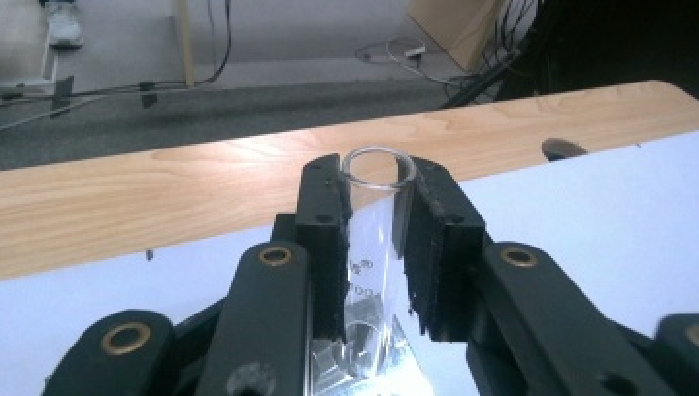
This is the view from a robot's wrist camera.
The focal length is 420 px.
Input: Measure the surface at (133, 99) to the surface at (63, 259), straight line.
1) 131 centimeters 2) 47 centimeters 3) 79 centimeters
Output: 1
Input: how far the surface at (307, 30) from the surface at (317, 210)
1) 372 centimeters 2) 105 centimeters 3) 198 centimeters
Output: 3
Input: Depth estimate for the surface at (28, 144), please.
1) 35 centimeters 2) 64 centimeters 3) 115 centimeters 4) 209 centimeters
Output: 3
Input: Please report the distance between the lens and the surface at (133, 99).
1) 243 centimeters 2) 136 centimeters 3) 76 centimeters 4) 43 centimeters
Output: 2
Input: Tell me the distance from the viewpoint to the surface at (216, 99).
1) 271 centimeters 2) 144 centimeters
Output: 2
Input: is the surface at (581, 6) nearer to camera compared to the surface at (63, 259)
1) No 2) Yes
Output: 1
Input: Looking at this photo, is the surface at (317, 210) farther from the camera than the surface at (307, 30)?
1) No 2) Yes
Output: 1
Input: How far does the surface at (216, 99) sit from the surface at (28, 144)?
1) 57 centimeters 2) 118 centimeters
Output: 1
